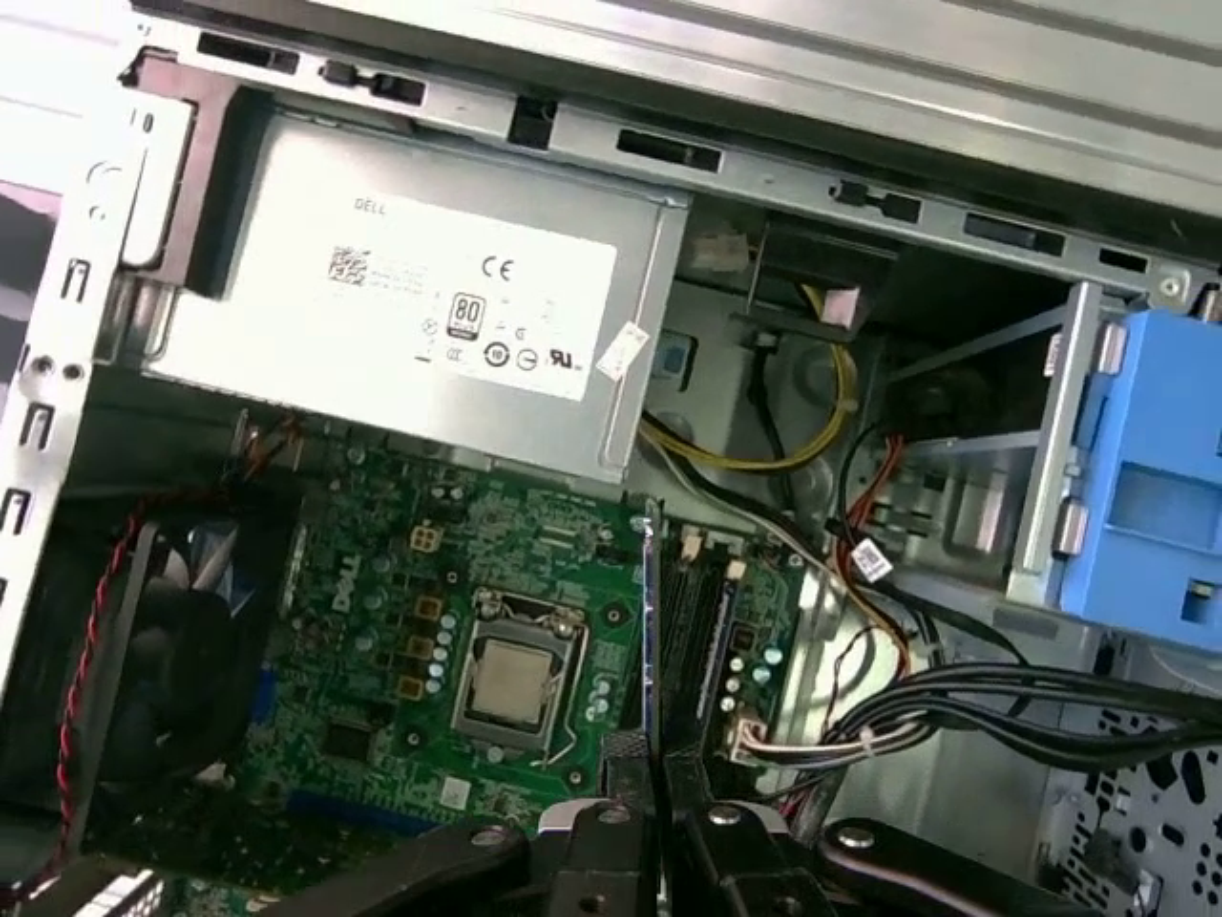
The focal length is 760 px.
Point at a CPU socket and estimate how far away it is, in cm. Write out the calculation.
Location: (516, 669)
Edges: (502, 745), (531, 623)
Apparent size = sqrt((531 - 502)**2 + (745 - 623)**2) = 125 px
Actual size ~ 5.6 cm
Distance from the camera = focal length * actual size / apparent size = 760 * 5.6 / 125 = 34.0 cm
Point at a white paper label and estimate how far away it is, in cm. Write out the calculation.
Location: (489, 300)
Edges: (301, 256), (601, 325)
Apparent size = sqrt((601 - 301)**2 + (325 - 256)**2) = 308 px
Actual size ~ 8.3 cm
Distance from the camera = focal length * actual size / apparent size = 760 * 8.3 / 308 = 20.5 cm
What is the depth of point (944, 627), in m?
0.308
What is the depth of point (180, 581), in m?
0.236
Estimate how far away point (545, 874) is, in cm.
10.4
